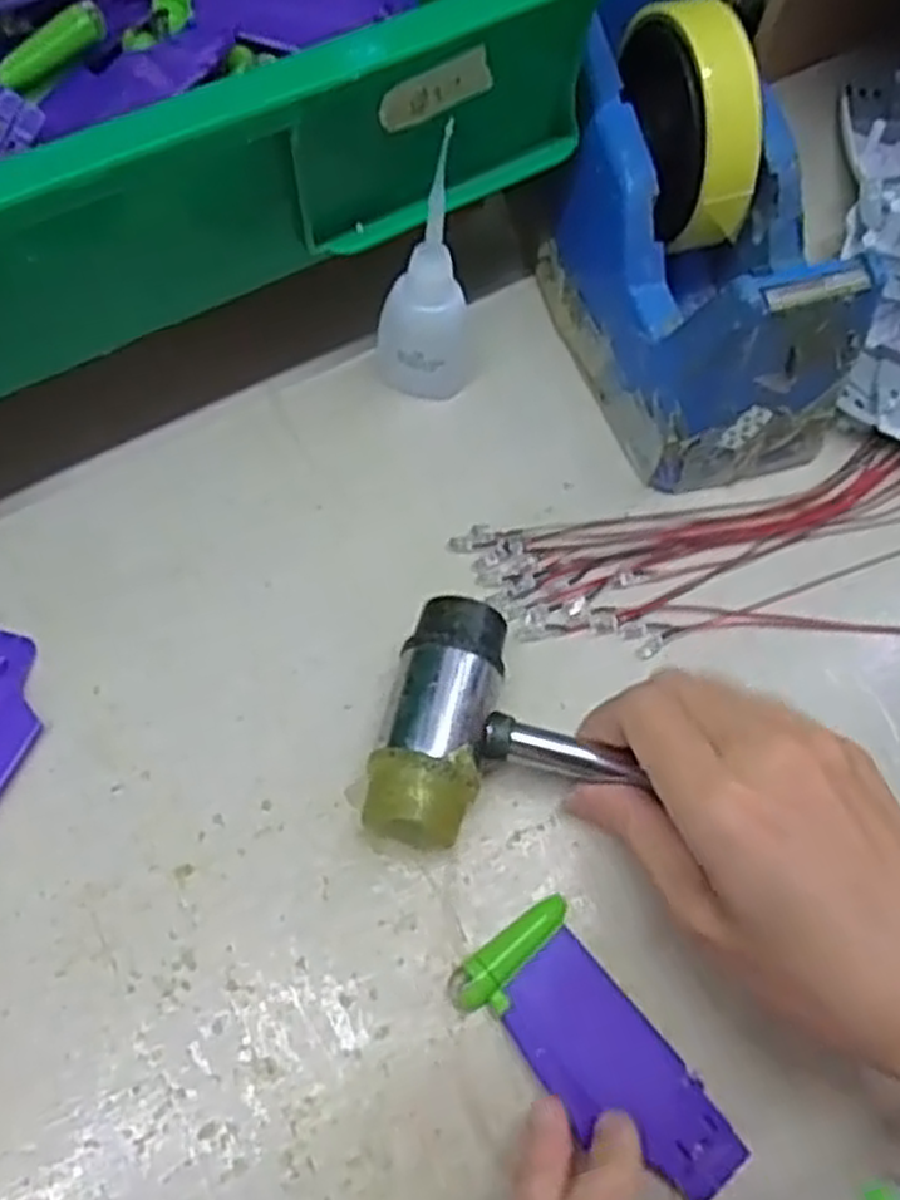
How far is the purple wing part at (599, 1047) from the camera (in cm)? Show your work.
Edge pixels: (502, 929), (704, 1199)
Actual size ≈ 10.0 cm
Apparent size = √((704 - 502)² + (1199 - 929)²) = 337 px
Focal length ≈ 1000 px
Distance = focal length · actual size / apparent size = 1000 · 10.0 / 337 = 29.7 cm
